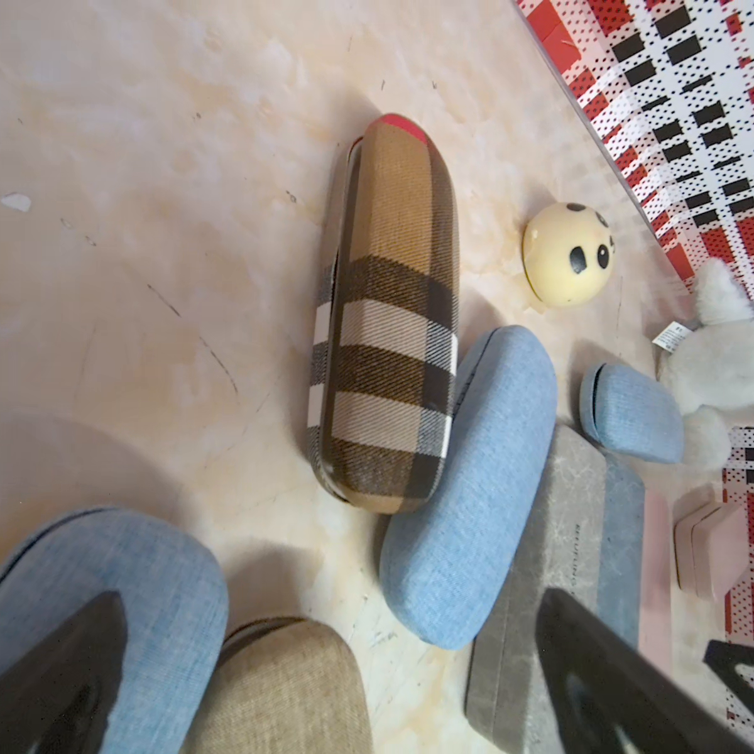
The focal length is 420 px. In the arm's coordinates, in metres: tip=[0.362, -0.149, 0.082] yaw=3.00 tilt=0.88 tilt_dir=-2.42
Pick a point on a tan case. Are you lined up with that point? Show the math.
Tan case: at (286, 685)
Going straight down, the gripper lands at: (206, 552)
Gap right in the image ≈ 0.013 m
Gap up in the image ≈ -0.033 m
Image right, in the arm's axes = (cos(yaw), sin(yaw)) = (cos(3.00), sin(3.00)) = (-0.990, 0.141)
Image up, in the arm's axes = (-sin(yaw), cos(yaw)) = (-0.141, -0.990)
Move = gap right · image right + gap up · image up = 0.013 · (-0.990, 0.141) + (-0.033) · (-0.141, -0.990) = (-0.008, 0.035) m
Goal = tip + move = (0.362, -0.149) + (-0.008, 0.035) = (0.354, -0.114) m
Distance to move = √((-0.008)² + 0.035²) = 0.036 m
Lined up (within 0.02 m)? 0.036 ≥ 0.02, so no
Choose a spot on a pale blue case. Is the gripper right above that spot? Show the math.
Pale blue case: at (162, 606)
Going straight down, the gripper lands at: (206, 552)
Gap right in the image ≈ -0.025 m
Gap up in the image ≈ -0.004 m
Image right, in the arm's axes = (cos(yaw), sin(yaw)) = (cos(3.00), sin(3.00)) = (-0.990, 0.141)
Image up, in the arm's axes = (-sin(yaw), cos(yaw)) = (-0.141, -0.990)
Move = gap right · image right + gap up · image up = -0.025 · (-0.990, 0.141) + (-0.004) · (-0.141, -0.990) = (0.025, 0.000) m
Goal = tip + move = (0.362, -0.149) + (0.025, 0.000) = (0.387, -0.149) m
Distance to move = √(0.025² + 0.000²) = 0.025 m
Lined up (within 0.02 m)? 0.025 ≥ 0.02, so no
